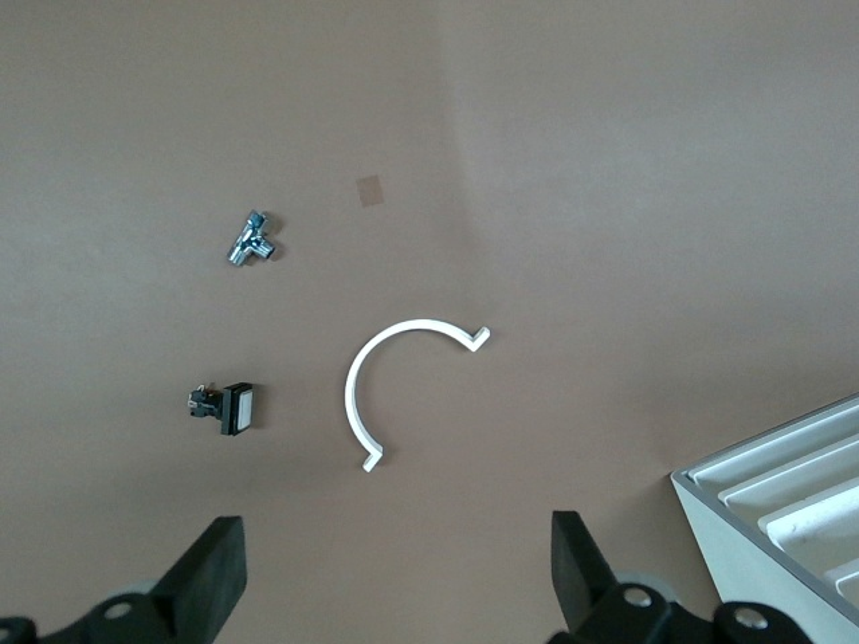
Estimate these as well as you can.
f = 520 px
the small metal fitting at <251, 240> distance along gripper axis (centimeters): 38.0
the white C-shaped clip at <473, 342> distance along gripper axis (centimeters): 38.8
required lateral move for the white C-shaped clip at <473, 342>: right
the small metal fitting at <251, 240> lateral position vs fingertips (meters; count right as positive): -0.177
